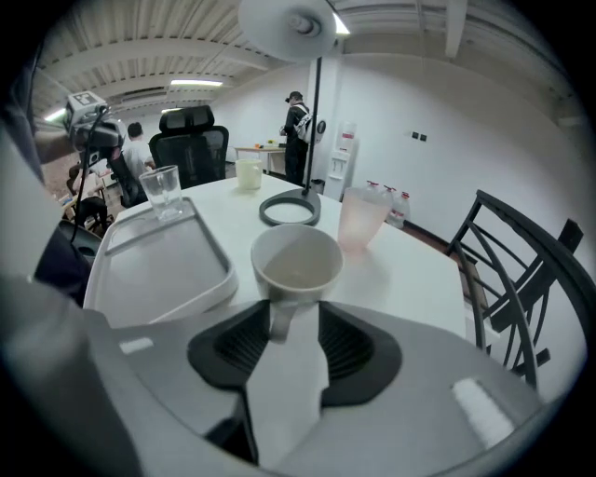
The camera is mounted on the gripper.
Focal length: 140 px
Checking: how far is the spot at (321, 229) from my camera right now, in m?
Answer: 0.294 m
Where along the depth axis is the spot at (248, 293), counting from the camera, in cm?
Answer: 16.4 cm
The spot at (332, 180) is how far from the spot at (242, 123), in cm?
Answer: 321.1 cm
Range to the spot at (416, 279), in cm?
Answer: 19.8 cm
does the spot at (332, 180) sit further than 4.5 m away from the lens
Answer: no
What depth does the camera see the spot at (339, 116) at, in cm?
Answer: 186.1 cm
